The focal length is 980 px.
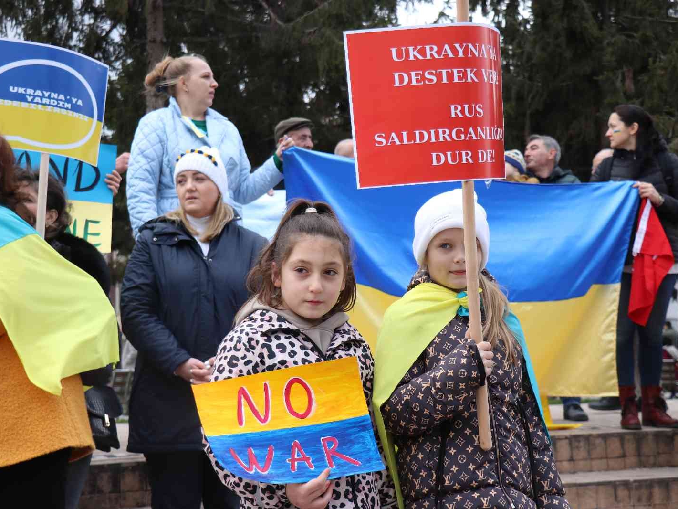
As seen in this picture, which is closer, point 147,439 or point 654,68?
point 147,439

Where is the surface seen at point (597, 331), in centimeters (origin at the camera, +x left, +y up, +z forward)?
(-182, -54, 691)

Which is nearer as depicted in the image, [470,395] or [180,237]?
[470,395]

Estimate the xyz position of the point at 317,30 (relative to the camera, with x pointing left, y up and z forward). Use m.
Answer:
(0.30, 3.13, 13.66)

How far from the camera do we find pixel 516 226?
273 inches

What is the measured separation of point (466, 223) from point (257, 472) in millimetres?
1151

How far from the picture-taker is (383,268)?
6.49 m

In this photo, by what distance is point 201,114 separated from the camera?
5.93m

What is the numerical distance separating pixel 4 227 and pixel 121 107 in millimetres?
10649

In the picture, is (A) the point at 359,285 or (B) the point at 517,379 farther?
(A) the point at 359,285

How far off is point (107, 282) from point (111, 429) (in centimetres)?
71

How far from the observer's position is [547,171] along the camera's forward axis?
779cm

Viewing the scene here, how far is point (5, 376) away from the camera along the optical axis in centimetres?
329

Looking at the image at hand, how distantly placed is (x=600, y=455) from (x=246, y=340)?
4.27 meters

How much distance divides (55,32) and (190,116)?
939 cm

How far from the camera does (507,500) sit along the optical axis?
335 centimetres

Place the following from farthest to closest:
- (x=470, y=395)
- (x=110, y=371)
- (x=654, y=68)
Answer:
(x=654, y=68) > (x=110, y=371) > (x=470, y=395)

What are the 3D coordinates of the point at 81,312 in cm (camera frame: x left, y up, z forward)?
(93, -21, 352)

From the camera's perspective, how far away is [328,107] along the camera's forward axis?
1497 centimetres

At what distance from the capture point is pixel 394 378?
11.4ft

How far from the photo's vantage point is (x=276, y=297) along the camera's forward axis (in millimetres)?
3510

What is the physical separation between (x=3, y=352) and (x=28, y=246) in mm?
374

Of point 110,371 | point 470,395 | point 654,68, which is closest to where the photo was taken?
point 470,395
